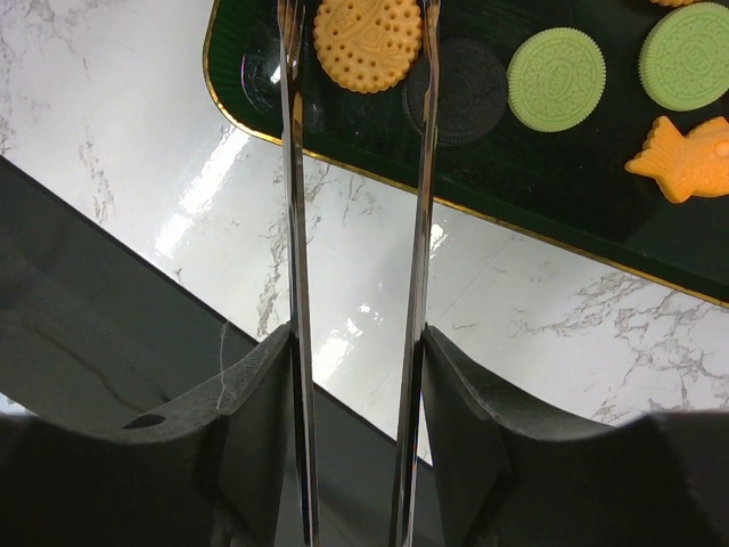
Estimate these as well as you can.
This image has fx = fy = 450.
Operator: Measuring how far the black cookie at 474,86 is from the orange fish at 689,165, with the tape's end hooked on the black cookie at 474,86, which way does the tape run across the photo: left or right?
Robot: right
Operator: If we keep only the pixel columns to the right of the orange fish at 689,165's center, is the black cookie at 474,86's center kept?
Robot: no
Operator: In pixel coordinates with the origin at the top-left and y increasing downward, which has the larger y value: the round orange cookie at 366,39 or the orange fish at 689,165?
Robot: the orange fish
